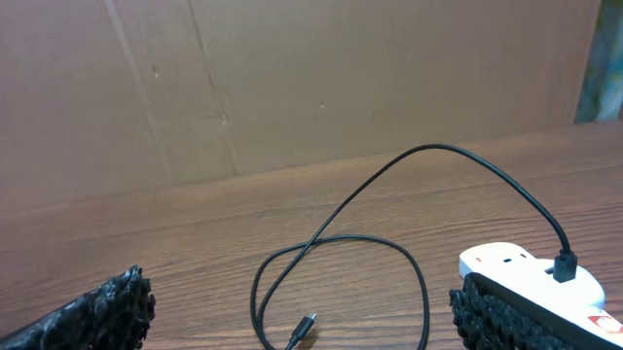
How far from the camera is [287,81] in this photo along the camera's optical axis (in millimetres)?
574

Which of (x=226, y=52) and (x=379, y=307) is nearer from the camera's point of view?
(x=379, y=307)

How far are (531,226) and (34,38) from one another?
2.701ft

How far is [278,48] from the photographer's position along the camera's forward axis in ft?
1.804

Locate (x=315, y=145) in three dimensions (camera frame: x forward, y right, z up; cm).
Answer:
(62.4, 1.4, 5.5)

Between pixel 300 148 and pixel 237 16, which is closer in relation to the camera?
pixel 237 16

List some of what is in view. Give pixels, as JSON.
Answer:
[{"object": "limp charger", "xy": [429, 147]}]

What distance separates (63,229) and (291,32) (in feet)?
1.776

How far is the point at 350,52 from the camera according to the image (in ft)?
1.807

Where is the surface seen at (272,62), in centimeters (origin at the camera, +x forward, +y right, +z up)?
(56.0, -6.5, 19.7)

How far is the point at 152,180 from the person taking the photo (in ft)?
2.174

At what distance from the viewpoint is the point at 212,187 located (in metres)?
0.618

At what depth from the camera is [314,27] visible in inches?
21.07

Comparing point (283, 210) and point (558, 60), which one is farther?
point (558, 60)

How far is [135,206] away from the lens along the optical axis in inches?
23.70

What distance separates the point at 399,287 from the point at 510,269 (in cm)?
10.3

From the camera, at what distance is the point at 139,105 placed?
1.958 ft

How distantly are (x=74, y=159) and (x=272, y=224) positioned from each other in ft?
1.559
